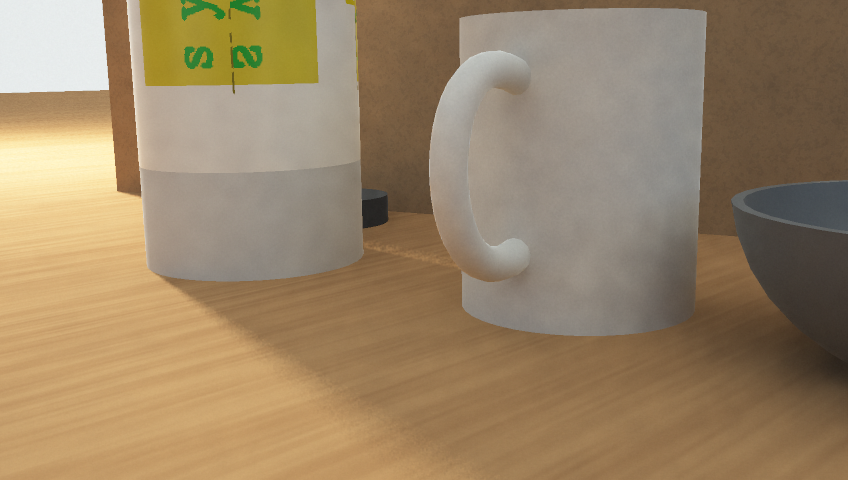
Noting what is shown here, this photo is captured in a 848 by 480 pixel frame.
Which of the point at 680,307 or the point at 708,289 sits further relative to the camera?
the point at 708,289

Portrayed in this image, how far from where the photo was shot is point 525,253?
0.839ft

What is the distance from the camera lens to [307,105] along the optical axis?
329 mm

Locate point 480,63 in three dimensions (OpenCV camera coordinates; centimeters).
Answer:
(1.5, -4.5, 23.2)

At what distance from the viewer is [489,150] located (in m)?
0.261

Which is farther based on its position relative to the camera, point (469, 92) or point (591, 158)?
point (591, 158)

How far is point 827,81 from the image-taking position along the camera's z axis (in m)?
0.374

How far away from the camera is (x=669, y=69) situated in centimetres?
24.8

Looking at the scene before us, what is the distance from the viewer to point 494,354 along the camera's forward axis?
241mm

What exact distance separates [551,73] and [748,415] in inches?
4.06

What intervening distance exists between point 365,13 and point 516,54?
0.246 meters

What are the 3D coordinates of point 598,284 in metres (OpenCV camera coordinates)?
(0.049, 0.013, 0.254)

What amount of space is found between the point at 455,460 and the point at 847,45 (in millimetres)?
282

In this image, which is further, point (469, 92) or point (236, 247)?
point (236, 247)

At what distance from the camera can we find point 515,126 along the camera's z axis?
0.253 meters

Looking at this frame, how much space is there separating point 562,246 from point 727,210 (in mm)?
178

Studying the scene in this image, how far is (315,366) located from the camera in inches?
9.21
